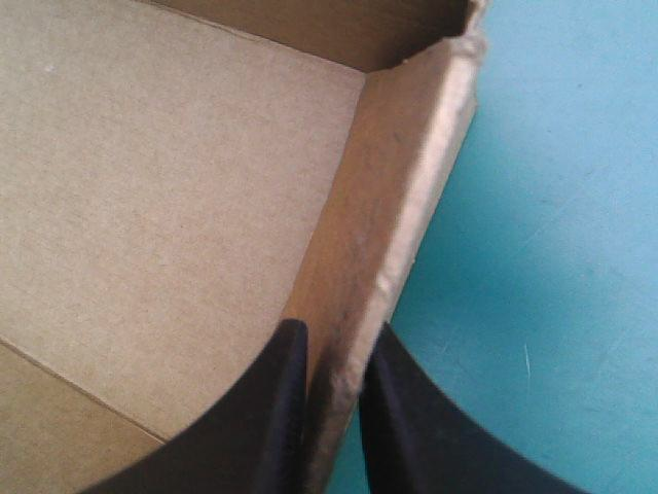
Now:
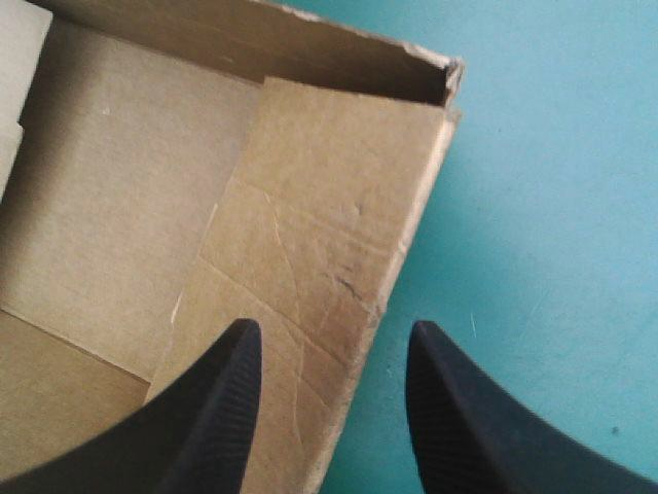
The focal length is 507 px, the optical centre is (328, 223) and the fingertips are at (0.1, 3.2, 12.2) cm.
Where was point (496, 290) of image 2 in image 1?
[562, 316]
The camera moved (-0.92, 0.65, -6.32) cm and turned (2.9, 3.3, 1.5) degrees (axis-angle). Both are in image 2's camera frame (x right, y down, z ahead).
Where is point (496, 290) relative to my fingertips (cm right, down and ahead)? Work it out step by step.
Same point in image 1: (562, 316)
Lens distortion: small
Without the rotation = (562, 316) rotated by (-2.9, -3.3, -1.5) degrees = (532, 334)
Disparity in y = 334 - 290 = 44 px
Pixels from centre = 334 - 223 = 111 px
Depth = (focal length * move down - pixels from centre * move ahead) / disparity = (507 * 0.65 - 111 * (-6.32)) / 44 = (329.55 - (-701.52)) / 44 = 1031.07 / 44 = 23.4 cm
Right of the camera = (x - centre x) * depth / focal length = (496 - 328) * 23.4 / 507 = 7.8 cm
Down from the camera = (y - centre y) * depth / focal length = (290 - 223) * 23.4 / 507 = 3.1 cm
Offset = (right, down, depth) - fingertips = (7.8, 3.1, 23.4) - (0.1, 3.2, 12.2) = (7.7, -0.1, 11.2) cm
Would the fingertips close on that exact spot? no
